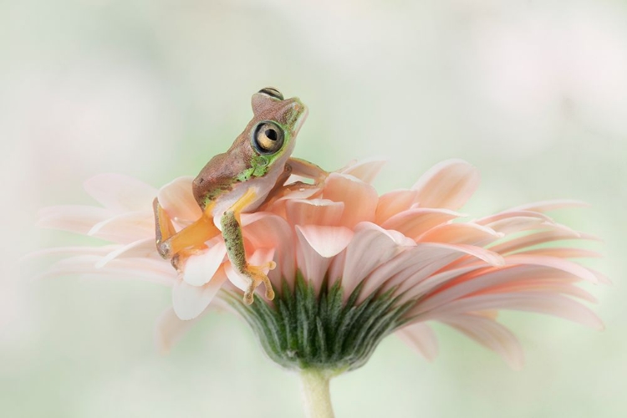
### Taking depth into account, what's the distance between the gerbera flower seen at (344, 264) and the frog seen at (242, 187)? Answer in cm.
Just about 2.1 cm.

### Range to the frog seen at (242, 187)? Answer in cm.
15.8 cm.

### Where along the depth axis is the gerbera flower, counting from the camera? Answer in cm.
16.4 cm, roughly.

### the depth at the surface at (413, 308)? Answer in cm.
17.8 cm.

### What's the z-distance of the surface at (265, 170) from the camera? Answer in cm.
Somewhere near 15.6 cm.

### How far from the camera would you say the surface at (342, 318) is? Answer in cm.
16.9 cm from the camera.

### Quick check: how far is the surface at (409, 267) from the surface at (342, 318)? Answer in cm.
Straight line: 1.4 cm.

